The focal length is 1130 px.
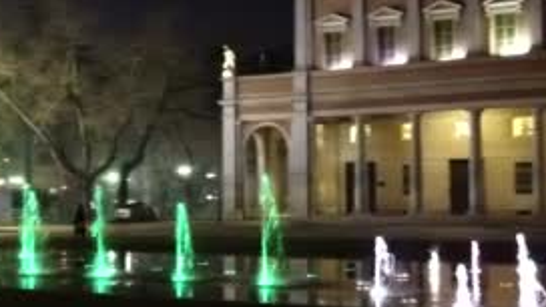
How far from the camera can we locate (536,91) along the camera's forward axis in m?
52.3

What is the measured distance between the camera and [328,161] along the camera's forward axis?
200 feet

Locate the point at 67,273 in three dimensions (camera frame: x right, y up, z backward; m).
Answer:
(-4.59, -2.69, -25.04)

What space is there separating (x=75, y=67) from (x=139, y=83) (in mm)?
3740

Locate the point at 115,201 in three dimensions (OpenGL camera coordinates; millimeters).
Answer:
(-9978, -3055, -71188)

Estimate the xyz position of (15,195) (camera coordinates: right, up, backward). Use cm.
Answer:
(-1434, -235, -6214)

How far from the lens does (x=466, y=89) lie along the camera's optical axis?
54181 mm

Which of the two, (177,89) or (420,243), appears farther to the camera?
(177,89)

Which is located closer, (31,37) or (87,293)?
(87,293)

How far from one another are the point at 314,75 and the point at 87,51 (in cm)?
1233

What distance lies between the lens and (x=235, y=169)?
61358mm

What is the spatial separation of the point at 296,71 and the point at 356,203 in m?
7.68

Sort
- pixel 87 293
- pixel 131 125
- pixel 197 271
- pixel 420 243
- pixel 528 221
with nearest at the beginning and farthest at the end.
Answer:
1. pixel 87 293
2. pixel 197 271
3. pixel 420 243
4. pixel 528 221
5. pixel 131 125

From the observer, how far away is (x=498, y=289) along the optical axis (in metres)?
21.3

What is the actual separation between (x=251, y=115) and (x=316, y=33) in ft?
18.9

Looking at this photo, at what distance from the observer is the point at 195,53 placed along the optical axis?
213ft

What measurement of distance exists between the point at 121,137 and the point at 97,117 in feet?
10.1

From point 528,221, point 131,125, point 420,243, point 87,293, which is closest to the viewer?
point 87,293

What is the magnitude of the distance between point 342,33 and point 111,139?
14.3 metres

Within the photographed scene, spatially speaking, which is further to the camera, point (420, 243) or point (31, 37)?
point (31, 37)

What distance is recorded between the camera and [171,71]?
62826mm

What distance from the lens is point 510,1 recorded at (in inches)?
2118

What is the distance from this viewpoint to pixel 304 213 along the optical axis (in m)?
58.9
